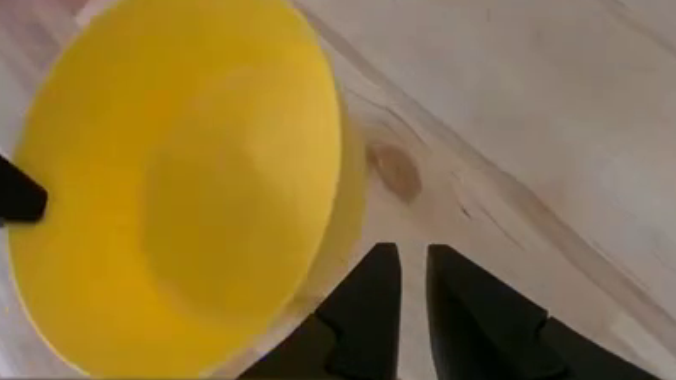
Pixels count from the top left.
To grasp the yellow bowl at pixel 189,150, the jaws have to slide left.
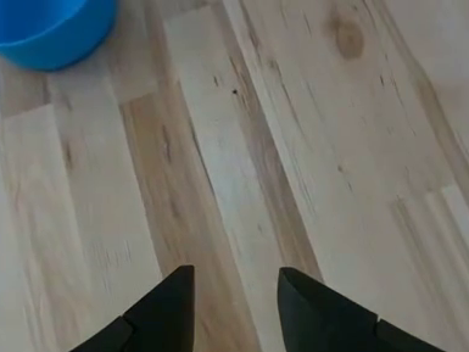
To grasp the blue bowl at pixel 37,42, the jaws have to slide left.
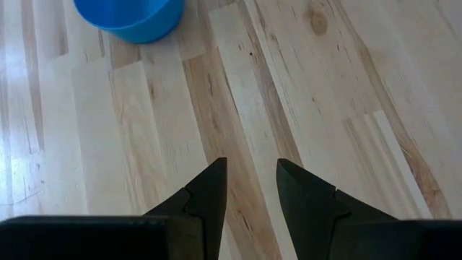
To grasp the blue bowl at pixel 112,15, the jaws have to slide left.
